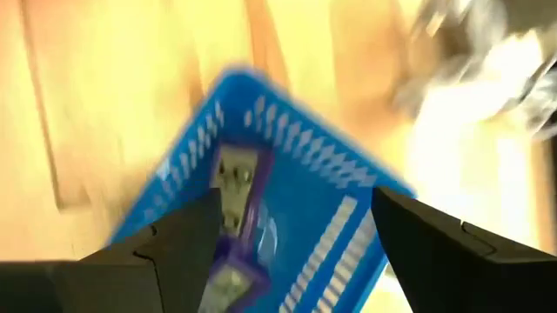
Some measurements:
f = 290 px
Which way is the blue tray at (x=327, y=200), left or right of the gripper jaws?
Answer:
right
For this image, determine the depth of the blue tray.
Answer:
18.3 cm
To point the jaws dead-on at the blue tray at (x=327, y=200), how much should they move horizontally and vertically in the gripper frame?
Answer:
right by 2.2 cm / down by 3.7 cm
